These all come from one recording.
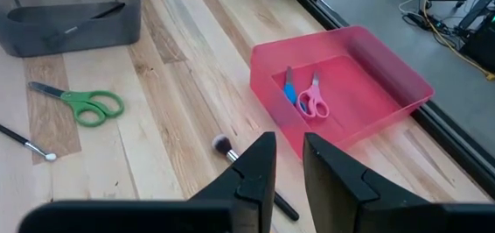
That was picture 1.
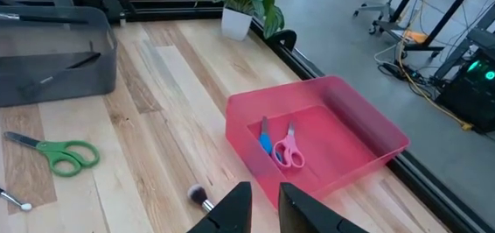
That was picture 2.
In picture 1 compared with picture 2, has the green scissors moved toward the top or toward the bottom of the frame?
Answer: toward the top
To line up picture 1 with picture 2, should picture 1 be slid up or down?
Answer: down
